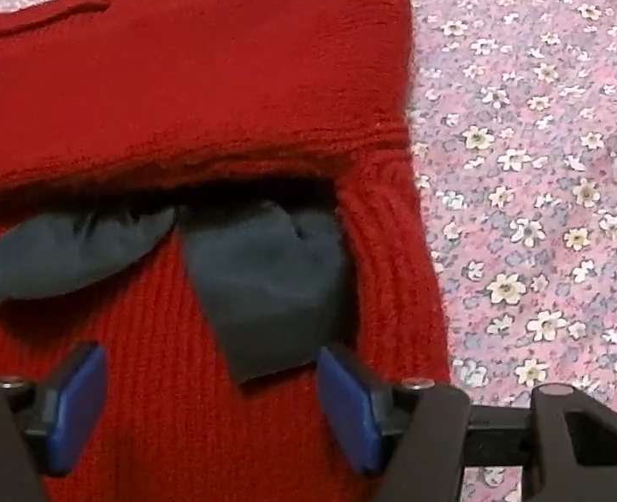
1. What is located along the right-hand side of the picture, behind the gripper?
It is a piece of printed fabric spread out as a covering.
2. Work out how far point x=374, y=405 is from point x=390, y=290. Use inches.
Around 3.0 inches.
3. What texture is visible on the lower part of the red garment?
The lower part of the red garment has a ribbed knit texture with vertical ridges.
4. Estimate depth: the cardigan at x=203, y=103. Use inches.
Around 9.3 inches.
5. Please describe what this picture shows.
The picture shows a gripper with blue pads positioned over a folded red knitted garment, with dark grey fabric protruding from beneath its upper fold, lying on a pink floral cloth.
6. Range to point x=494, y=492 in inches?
Around 6.3 inches.
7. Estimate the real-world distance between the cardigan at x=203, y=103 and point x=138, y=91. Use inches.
Around 1.6 inches.
